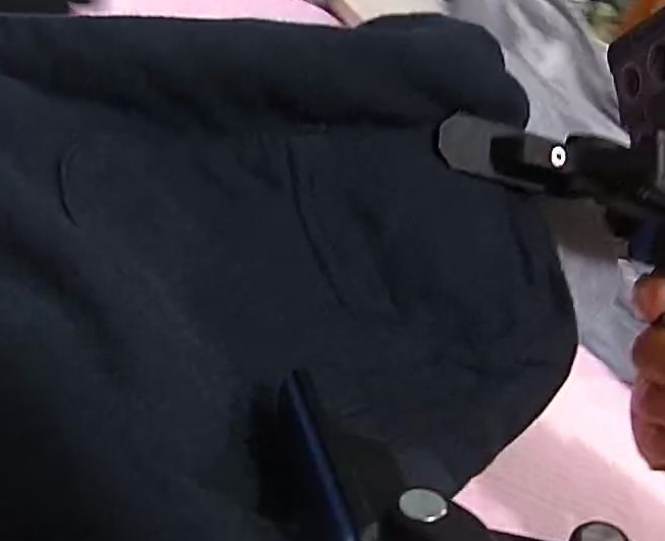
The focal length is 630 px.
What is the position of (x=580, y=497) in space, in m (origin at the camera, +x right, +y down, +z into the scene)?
(0.171, 0.146, 0.373)

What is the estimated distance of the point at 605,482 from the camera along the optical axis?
402mm

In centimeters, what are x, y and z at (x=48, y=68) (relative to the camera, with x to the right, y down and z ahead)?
(-6.5, -4.8, 13.1)

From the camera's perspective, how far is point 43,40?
129 mm

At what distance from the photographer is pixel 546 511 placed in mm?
345

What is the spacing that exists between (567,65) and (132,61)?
76.3cm

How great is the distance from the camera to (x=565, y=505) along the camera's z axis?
359 mm

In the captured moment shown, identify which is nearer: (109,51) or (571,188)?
(109,51)

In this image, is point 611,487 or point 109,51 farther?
point 611,487

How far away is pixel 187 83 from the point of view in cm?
14.7

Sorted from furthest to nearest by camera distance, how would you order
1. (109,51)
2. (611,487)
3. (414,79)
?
(611,487)
(414,79)
(109,51)

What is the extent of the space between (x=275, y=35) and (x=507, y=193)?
0.293 ft

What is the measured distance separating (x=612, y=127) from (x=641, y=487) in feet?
1.596

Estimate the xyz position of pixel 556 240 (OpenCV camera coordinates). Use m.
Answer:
(0.078, -0.009, 0.208)

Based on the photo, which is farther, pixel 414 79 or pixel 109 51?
pixel 414 79

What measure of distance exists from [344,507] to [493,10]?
0.777 m

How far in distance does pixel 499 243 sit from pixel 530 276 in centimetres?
1.5

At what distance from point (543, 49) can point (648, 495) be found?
1.787ft

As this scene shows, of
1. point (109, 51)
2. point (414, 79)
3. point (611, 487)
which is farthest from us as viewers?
point (611, 487)

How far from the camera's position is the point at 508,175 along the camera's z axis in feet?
0.652

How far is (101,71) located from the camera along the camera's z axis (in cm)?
13.6

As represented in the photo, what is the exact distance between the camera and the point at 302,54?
16.6 cm

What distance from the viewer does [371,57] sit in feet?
0.603
